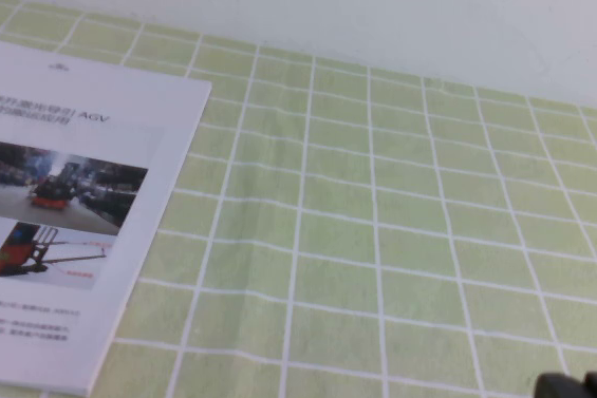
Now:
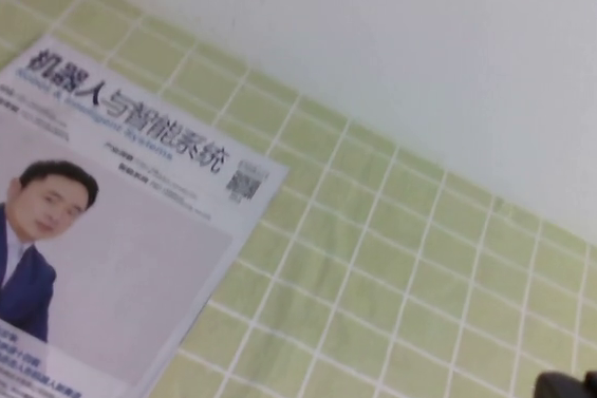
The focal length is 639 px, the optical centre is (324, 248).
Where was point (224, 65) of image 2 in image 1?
[118, 24]
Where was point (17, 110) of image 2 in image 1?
out of view
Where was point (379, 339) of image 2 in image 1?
[359, 190]
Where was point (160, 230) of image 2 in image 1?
[93, 142]
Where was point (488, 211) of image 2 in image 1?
[421, 88]
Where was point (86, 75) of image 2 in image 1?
out of view
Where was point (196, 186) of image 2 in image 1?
[120, 107]
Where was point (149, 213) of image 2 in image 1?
[77, 132]
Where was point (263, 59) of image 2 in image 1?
[155, 10]
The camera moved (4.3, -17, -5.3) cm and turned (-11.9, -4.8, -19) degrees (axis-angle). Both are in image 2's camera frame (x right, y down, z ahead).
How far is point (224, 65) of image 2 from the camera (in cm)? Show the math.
In image 1: (118, 24)
Lens distortion: small
Without the rotation = (118, 24) rotated by (11.9, 4.8, 19) degrees = (269, -185)
Parallax in y = -185 - 65 = -250 px
Pixels from centre = -185 - 248 = -433 px
Depth = (focal length * move down - pixels from centre * move ahead) / parallax = (639 * (-17) - (-433) * (-5.3)) / (-250) = (-10863 - 2294.9) / (-250) = -13157.9 / (-250) = 52.6 cm
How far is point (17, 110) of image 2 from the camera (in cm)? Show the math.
In image 1: out of view, so can't triangulate
Estimated depth ≈ 44.2 cm
